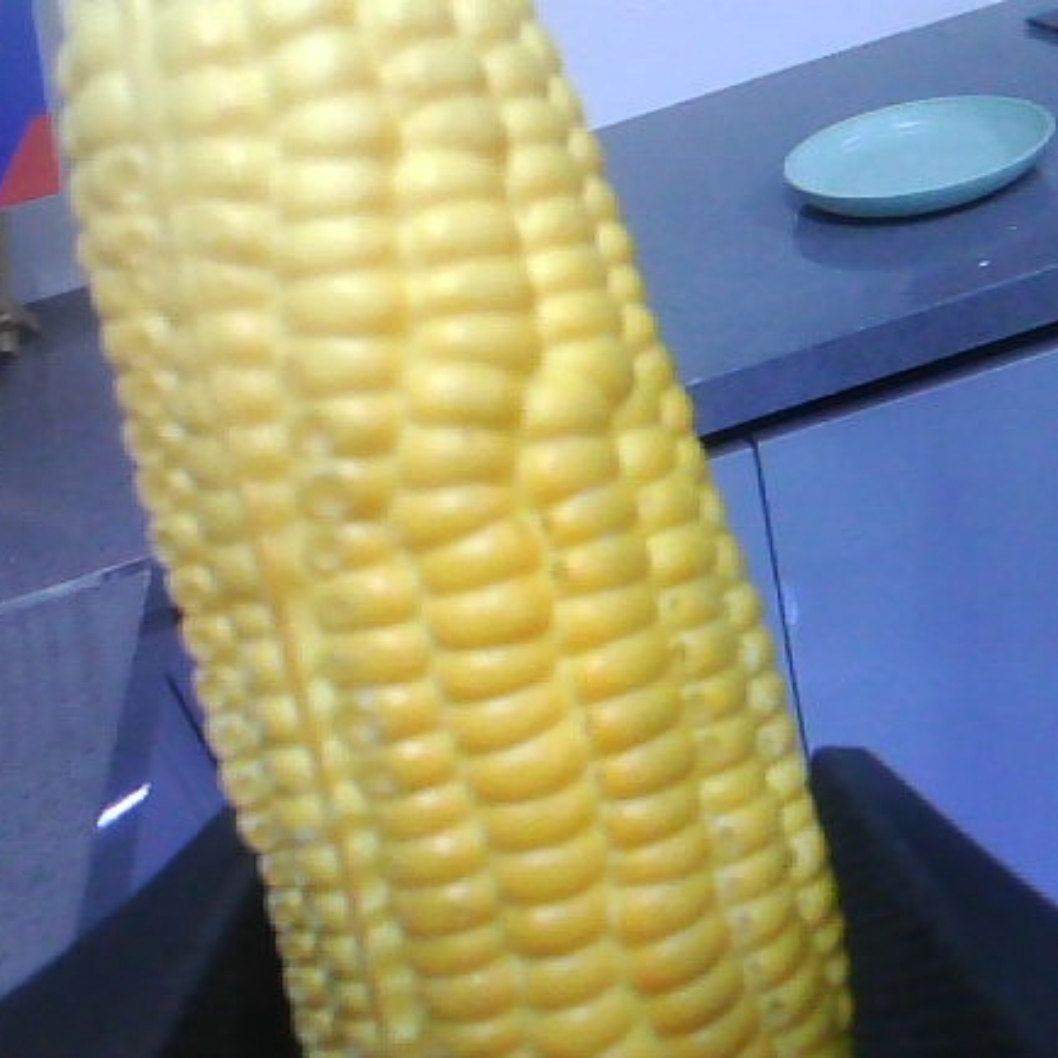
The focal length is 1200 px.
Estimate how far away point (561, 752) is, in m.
0.08
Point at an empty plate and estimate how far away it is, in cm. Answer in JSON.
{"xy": [920, 154], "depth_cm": 101.1}
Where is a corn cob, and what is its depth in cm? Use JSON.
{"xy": [488, 610], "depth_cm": 8.1}
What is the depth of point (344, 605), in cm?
8.1
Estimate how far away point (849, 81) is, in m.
1.23
